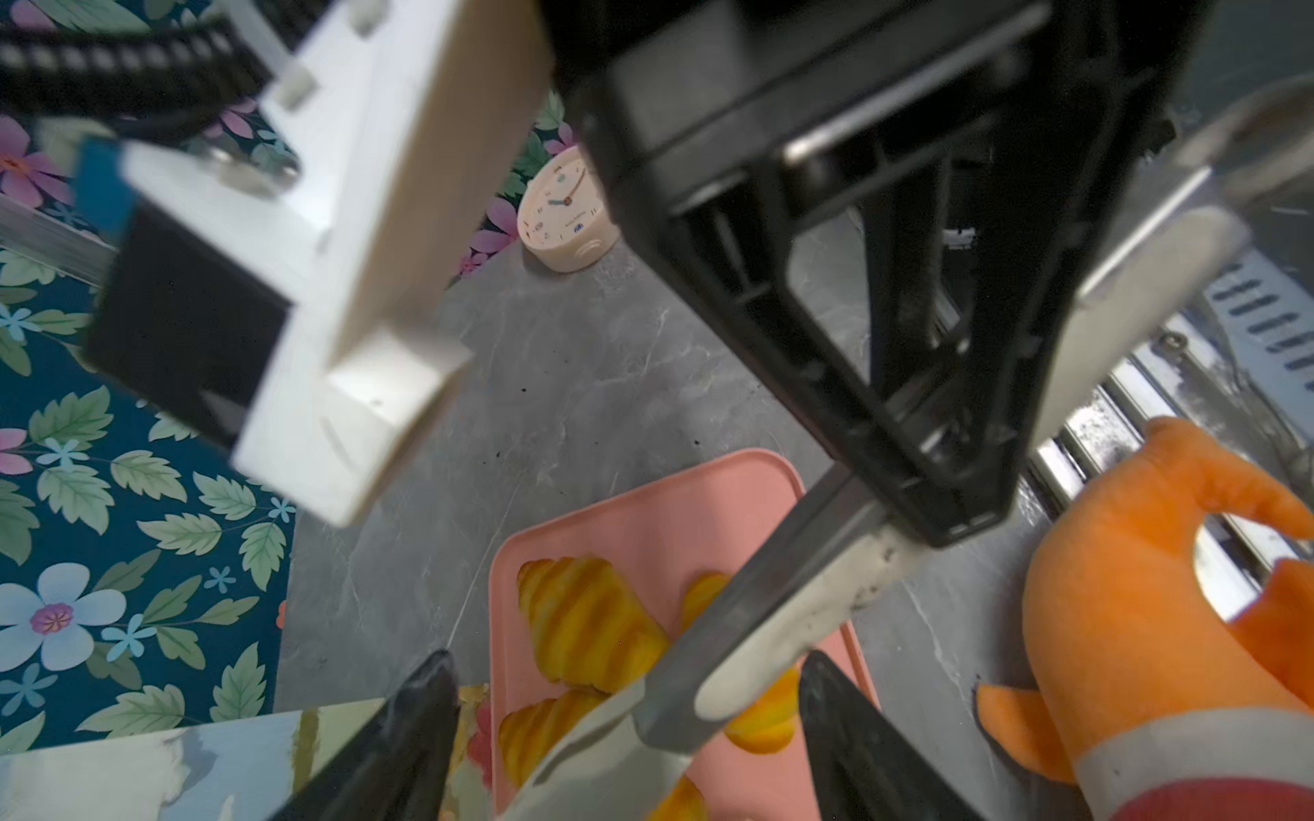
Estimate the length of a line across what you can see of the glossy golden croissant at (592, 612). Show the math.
True span ≈ 7.6 cm
Edges: (535, 656), (628, 585)
Apparent span = √((628 − 535)² + (656 − 585)²) = 117 px
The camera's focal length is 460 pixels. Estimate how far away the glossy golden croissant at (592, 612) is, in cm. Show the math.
Depth = focal length × true span / apparent span = 460 × 7.6 / 117 = 29.9 cm
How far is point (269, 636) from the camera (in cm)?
54.3
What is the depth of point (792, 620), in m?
0.092
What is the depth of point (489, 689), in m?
0.369
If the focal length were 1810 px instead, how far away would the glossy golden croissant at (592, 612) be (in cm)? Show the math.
Depth = focal length × true span / apparent span = 1810 × 7.6 / 117 = 117.6 cm
